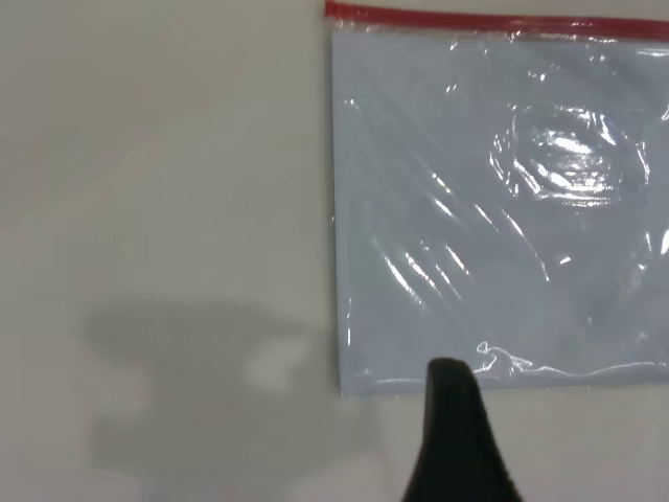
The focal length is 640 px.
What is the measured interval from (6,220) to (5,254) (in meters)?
0.019

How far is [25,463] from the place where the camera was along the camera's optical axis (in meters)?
0.337

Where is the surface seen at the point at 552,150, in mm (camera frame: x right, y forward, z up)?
(136, 416, 70)

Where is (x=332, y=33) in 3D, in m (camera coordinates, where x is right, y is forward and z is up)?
(-0.005, 0.402, 0.141)

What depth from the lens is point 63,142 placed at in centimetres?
36.4

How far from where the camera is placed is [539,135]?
16.37 inches

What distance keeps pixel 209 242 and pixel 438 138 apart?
156 millimetres

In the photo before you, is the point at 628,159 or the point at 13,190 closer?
the point at 13,190

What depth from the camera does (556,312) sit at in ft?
1.325

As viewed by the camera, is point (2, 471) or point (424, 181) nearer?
point (2, 471)

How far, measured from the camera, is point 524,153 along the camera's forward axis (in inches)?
16.26

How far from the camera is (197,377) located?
36.0 cm

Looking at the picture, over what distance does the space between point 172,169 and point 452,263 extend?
0.176m

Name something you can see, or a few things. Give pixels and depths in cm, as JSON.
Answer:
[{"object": "zipper", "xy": [491, 19], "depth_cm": 41.9}]

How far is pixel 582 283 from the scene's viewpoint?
40.9 cm

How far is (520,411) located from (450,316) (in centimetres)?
7.2

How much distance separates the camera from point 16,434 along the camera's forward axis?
338 mm
